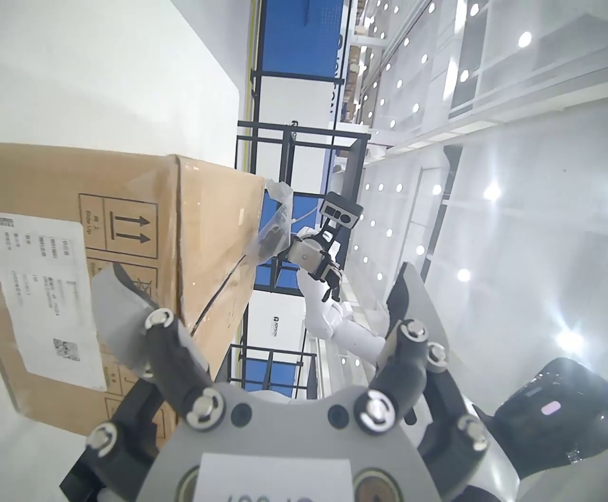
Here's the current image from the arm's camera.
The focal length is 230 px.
The shipping label near column 42, row 285 lies at roughly 5.5 inches from the camera.
The spot at column 183, row 380 lies at roughly 2.5 inches from the camera.
The spot at column 98, row 99 lies at roughly 8.9 inches from the camera.
